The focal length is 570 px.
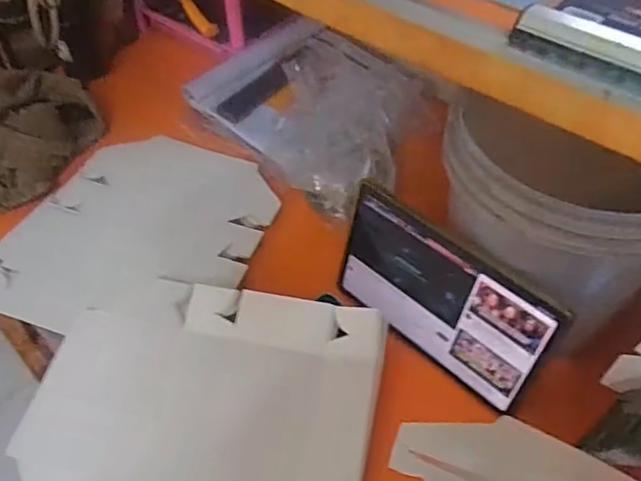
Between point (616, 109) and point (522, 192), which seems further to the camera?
point (522, 192)

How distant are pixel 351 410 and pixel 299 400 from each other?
0.183 feet

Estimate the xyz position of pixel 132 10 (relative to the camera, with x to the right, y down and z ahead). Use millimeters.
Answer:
(-350, -429, 1076)

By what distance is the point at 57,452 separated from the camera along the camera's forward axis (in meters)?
0.550

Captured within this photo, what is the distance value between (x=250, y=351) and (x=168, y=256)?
0.174 metres

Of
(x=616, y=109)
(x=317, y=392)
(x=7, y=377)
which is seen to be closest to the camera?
(x=616, y=109)

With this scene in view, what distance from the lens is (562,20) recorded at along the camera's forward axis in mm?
428

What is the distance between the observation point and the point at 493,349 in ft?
1.907

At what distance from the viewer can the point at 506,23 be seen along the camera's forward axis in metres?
0.453

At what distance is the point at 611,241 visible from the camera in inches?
18.08

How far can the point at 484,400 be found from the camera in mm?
617

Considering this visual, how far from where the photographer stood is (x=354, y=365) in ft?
2.038

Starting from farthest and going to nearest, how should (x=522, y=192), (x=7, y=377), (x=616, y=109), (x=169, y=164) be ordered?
(x=7, y=377), (x=169, y=164), (x=522, y=192), (x=616, y=109)

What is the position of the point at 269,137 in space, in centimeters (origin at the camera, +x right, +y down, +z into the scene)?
(-7.3, -14.6, 81.8)

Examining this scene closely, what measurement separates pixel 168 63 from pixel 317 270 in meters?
0.635

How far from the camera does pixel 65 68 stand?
992 millimetres

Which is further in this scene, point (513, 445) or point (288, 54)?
point (288, 54)

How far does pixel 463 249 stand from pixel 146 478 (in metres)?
0.384

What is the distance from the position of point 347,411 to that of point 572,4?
0.434 m

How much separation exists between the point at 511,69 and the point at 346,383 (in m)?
0.351

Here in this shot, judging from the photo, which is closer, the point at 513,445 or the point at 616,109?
the point at 513,445

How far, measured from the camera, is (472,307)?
581 millimetres

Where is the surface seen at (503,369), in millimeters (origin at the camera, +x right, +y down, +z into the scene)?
(186, 131, 585)
